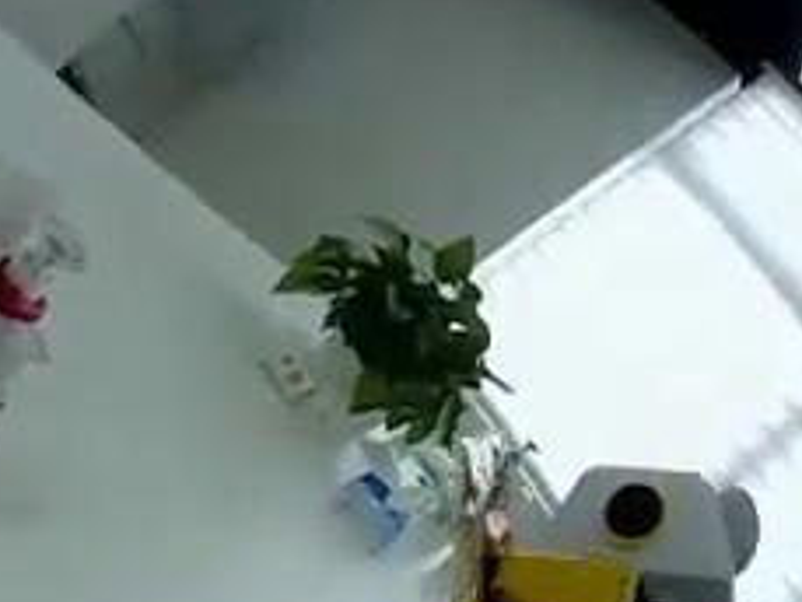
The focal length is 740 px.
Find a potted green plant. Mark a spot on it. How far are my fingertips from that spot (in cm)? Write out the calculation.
Where the fingertips would meet: pixel (439, 593), depth ≈ 12.4 cm
Potted green plant: pixel (401, 295), depth ≈ 110.9 cm
Ahead = object depth − fingertip depth = 110.9 − 12.4 = 98.5 cm
Right of the fingertips ≈ -7.7 cm
Down from the fingertips ≈ -6.9 cm
Total distance = √(ahead² + right² + down²) = √(98.5² + (-7.7)² + (-6.9)²) = 99.0 cm
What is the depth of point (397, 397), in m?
1.105
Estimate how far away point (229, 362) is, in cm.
99.6
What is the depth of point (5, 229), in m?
0.303
